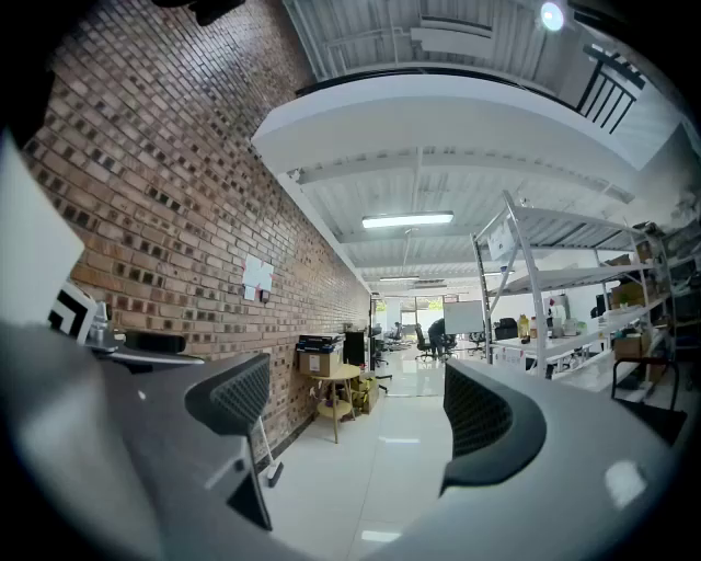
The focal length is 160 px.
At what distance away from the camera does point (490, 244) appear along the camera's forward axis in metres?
1.078

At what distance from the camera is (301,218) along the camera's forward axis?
1775 millimetres

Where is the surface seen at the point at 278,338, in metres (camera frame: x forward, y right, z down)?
(1.301, -0.624, 0.520)

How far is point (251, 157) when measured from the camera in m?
0.995

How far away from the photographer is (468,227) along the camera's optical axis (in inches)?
103.13

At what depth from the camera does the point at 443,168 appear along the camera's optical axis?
1.373 meters

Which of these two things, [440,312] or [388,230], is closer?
[388,230]

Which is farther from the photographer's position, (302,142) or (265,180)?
(265,180)

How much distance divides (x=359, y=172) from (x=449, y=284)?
173.12 inches

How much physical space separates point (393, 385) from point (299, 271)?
2.678 m

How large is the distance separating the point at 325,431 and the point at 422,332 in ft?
12.276

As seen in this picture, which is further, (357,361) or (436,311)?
(436,311)

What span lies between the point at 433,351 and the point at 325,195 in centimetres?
471.1

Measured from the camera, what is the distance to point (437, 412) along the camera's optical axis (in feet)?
5.438

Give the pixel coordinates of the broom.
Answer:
[274,473]

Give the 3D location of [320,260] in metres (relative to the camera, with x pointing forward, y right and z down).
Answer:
(2.248, -0.435, -0.232)

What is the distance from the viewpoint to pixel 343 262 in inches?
131.10

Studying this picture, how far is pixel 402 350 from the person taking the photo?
4819mm
